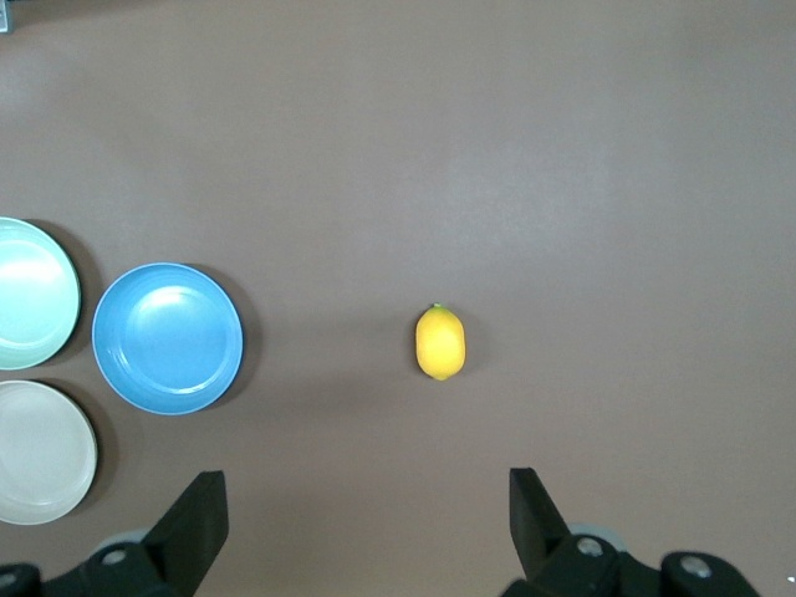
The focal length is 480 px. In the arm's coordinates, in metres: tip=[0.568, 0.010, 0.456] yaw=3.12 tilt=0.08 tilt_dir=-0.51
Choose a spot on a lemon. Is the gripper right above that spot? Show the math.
Lemon: pixel (440, 330)
Going straight down, the gripper lands at: (413, 318)
Offset right in the picture ≈ 0.033 m
Offset up in the picture ≈ -0.006 m
Picture right, in the arm's axes = (cos(yaw), sin(yaw)) = (cos(3.12), sin(3.12)) = (-1.000, 0.022)
Picture up, in the arm's axes = (-sin(yaw), cos(yaw)) = (-0.022, -1.000)
Move = offset right · picture right + offset up · picture up = 0.033 · (-1.000, 0.022) + (-0.006) · (-0.022, -1.000) = (-0.033, 0.007) m
Target = tip + move = (0.568, 0.010) + (-0.033, 0.007) = (0.535, 0.017) m
Distance to move = √((-0.033)² + 0.007²) = 0.034 m
Lined up (within 0.02 m)? 0.034 ≥ 0.02, so no
